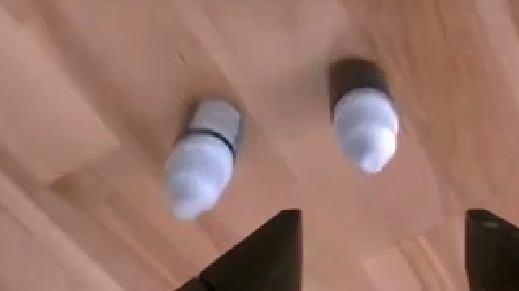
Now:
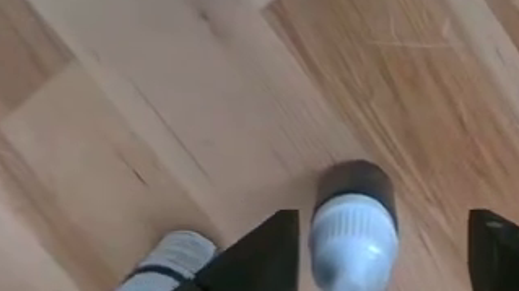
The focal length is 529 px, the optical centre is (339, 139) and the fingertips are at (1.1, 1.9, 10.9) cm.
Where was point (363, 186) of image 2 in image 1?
[372, 81]
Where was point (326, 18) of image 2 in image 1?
out of view
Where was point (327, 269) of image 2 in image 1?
[355, 145]
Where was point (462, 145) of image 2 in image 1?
[444, 54]
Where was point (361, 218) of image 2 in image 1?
[379, 111]
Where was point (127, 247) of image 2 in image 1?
[166, 111]
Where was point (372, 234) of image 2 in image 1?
[386, 123]
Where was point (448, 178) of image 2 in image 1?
[429, 77]
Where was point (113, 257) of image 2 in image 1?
[153, 117]
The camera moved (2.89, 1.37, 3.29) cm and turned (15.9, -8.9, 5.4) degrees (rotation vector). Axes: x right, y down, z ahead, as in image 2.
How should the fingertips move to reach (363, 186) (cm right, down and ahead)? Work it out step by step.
Same point in image 1: (372, 81)
Lens distortion: small
Without the rotation = (372, 81) rotated by (-15.9, 8.9, -5.4) degrees = (458, 222)
Parallax in x = 458 - 363 = 95 px
Pixels from centre = 458 - 339 = 119 px
Depth = (focal length * move right - pixels from centre * move ahead) / parallax = (529 * 2.89 - 119 * 3.29) / 95 = (1528.81 - 391.51) / 95 = 1137.3 / 95 = 12.0 cm
Right of the camera = (x - centre x) * depth / focal length = (363 - 339) * 12.0 / 529 = 0.5 cm
Down from the camera = (y - centre y) * depth / focal length = (186 - 139) * 12.0 / 529 = 1.1 cm
From the fingertips = (right, down, depth) - fingertips = (0.5, 1.1, 12.0) - (1.1, 1.9, 10.9) = (-0.6, -0.8, 1.1) cm
Between the fingers? maybe
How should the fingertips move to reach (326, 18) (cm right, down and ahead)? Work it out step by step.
Same point in image 1: out of view, so can't triangulate
Estimated depth ≈ 12.5 cm
Right of the camera = (x - centre x) * depth / focal length = (326 - 339) * 12.5 / 529 = -0.3 cm
Down from the camera = (y - centre y) * depth / focal length = (18 - 139) * 12.5 / 529 = -2.9 cm
From the fingertips = (right, down, depth) - fingertips = (-0.3, -2.9, 12.5) - (1.1, 1.9, 10.9) = (-1.4, -4.8, 1.6) cm
Between the fingers? no
